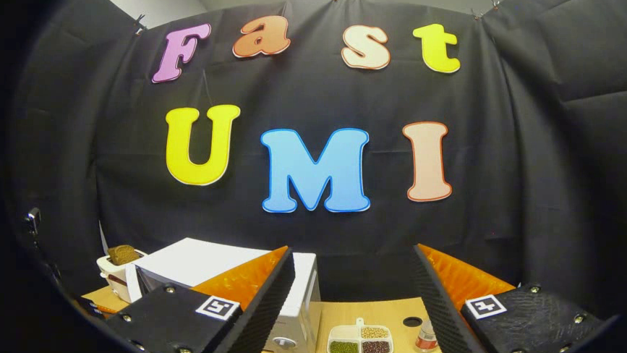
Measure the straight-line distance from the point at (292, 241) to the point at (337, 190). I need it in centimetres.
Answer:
Straight line: 24.9 cm.
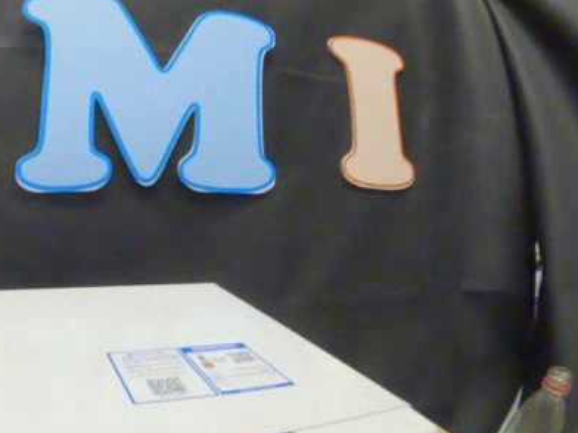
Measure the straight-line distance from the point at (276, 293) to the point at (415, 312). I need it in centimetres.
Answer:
Straight line: 31.1 cm.
